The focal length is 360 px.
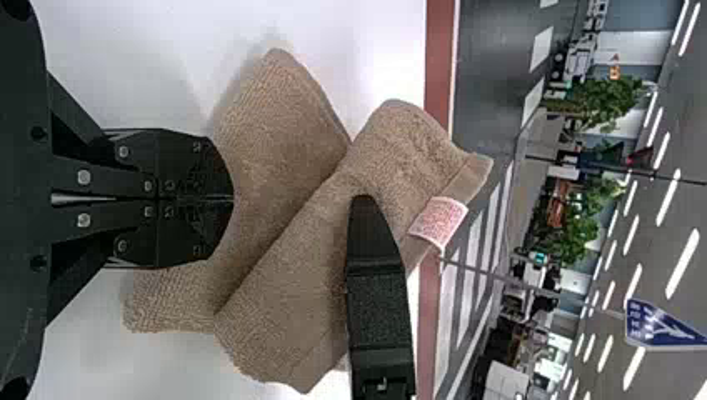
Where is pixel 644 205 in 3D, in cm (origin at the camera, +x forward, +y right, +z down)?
(915.3, 744.7, 18.9)

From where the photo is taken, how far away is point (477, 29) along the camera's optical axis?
3.29 metres

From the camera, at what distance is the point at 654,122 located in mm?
10227

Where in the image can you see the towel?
(267,125)

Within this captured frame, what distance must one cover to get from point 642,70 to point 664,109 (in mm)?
3495

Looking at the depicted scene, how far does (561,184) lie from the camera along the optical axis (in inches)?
482.96

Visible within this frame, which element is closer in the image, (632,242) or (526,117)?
(526,117)

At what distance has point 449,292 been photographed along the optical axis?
14.422 ft

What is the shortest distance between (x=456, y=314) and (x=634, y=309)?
239.1 cm

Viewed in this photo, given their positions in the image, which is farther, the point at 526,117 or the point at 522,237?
the point at 522,237

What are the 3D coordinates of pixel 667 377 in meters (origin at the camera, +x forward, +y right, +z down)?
(5.098, 4.468, 2.551)

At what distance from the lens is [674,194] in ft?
22.84

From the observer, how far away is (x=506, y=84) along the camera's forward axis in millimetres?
4670

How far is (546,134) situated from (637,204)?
13.433 feet

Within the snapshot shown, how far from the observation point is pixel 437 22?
2.54 meters

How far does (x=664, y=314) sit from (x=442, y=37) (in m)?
2.69

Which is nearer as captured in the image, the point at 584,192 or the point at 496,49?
the point at 496,49

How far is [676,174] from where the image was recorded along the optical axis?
7139 millimetres
